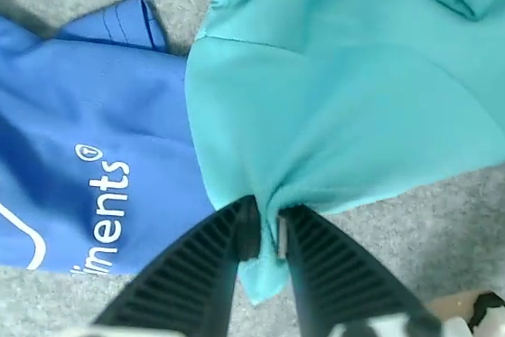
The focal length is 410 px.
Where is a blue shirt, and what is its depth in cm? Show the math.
Pixel: (82, 135)
Edges: (106, 6), (106, 274)
Size in pixels = 274 − 6 = 268 px
True size ≈ 13.9 cm
Depth = focal length × true size / size in pixels = 410 × 13.9 / 268 = 21.3 cm
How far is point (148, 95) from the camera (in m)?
0.194
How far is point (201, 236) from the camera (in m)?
0.108
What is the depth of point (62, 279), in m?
0.245
